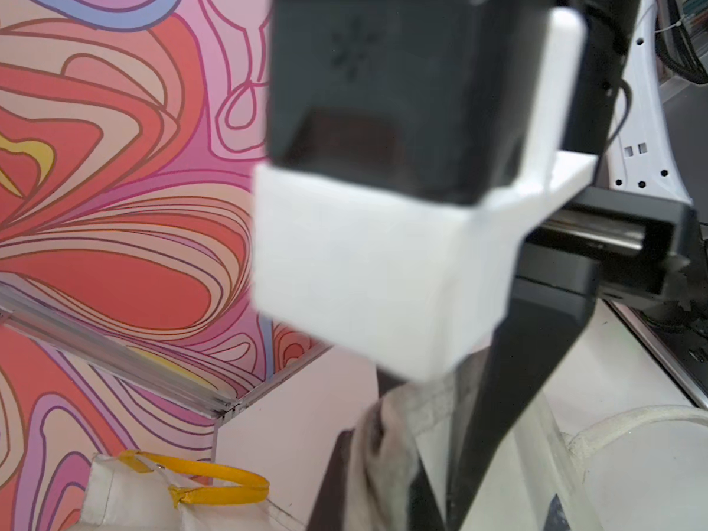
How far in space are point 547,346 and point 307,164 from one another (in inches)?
3.56

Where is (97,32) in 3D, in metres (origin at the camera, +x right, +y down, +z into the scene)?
(-0.297, -0.254, 0.452)

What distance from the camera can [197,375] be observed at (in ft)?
2.83

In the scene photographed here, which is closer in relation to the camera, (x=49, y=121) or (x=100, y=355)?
(x=49, y=121)

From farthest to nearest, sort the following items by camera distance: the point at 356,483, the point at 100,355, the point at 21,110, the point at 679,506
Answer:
the point at 100,355 > the point at 21,110 > the point at 679,506 > the point at 356,483

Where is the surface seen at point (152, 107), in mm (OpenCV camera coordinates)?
(-261, -194, 512)

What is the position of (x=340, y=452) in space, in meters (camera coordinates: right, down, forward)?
(-0.003, 0.036, 0.087)

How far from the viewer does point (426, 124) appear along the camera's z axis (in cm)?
4.3

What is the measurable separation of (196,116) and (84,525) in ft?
1.71

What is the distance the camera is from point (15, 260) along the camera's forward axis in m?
0.63

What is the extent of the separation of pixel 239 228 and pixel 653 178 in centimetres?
54.8

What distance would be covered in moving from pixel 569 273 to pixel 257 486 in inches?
21.79

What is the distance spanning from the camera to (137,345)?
2.557ft

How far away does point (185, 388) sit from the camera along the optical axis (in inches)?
33.63

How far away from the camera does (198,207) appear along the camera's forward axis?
0.61m

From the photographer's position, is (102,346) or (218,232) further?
(102,346)

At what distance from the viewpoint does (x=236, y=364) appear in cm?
86.3

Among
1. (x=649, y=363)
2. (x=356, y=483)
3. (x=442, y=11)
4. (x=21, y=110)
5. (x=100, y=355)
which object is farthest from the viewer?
(x=100, y=355)

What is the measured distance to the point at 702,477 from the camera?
361mm

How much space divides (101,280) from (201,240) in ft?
0.59

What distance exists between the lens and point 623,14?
13.2cm

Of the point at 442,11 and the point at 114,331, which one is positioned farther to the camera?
the point at 114,331

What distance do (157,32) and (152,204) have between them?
23.1 cm
